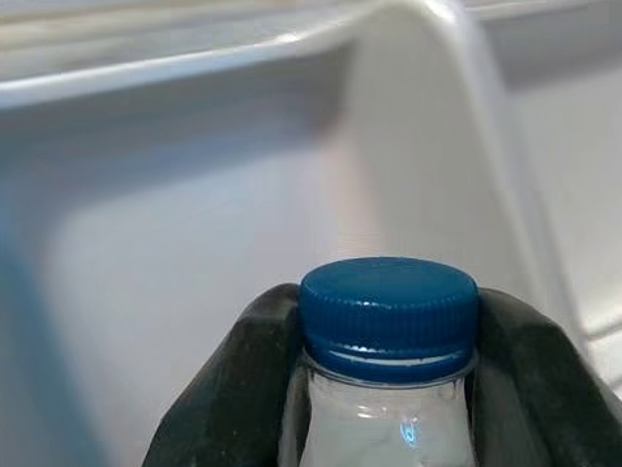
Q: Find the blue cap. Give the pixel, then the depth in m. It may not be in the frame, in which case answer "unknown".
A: (390, 309), 0.076 metres
